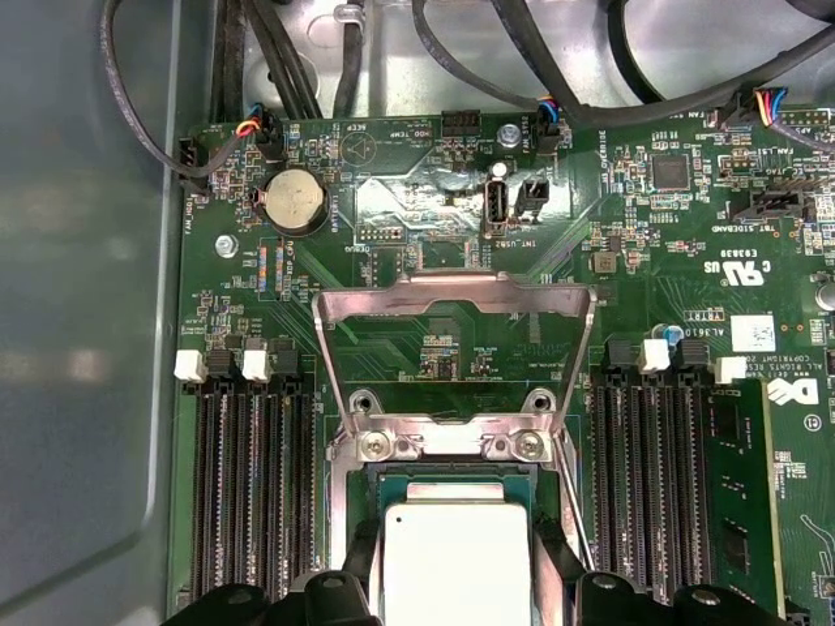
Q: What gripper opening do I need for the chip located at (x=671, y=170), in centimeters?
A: It's about 1.1 centimeters across.
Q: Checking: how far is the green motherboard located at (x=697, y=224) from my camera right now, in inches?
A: The depth is 6.5 inches.
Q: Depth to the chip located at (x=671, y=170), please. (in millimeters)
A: Roughly 167 millimeters from the viewpoint.
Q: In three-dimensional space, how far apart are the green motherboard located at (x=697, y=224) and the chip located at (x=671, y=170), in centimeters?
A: Somewhere around 2.0 centimeters.
